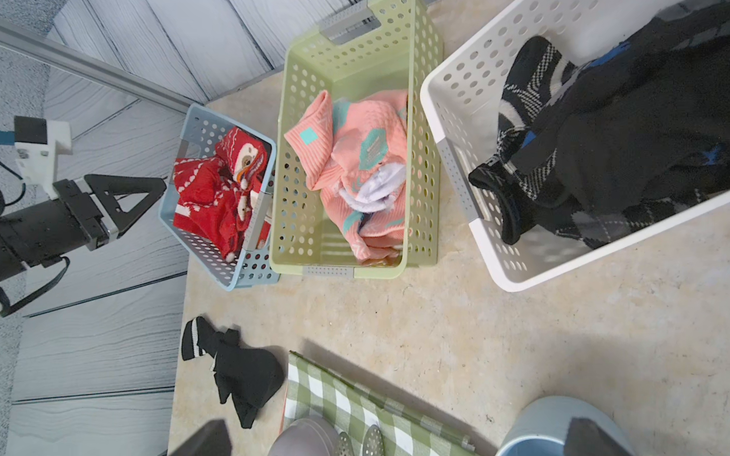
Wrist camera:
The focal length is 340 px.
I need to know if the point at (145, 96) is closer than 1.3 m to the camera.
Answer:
Yes.
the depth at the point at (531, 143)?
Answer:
Around 0.247 m.
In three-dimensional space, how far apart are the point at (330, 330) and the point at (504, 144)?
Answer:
Around 0.327 m.
